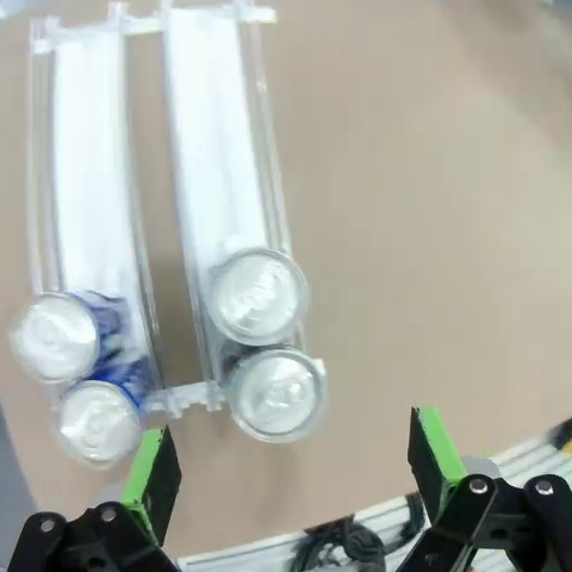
[request] 10 centimetres wide hole, the dark can at pixel <259, 297> pass or not
Answer yes or no.
[reply] yes
[request] Length of the straight line joining the blue can at pixel <60, 340> and the dark can at pixel <259, 297> (cm)?
[reply] approximately 11.4 centimetres
[request] As seen in the photo, which lies farther from the camera: the dispenser or the dark can at pixel <259, 297>?
[reply] the dispenser
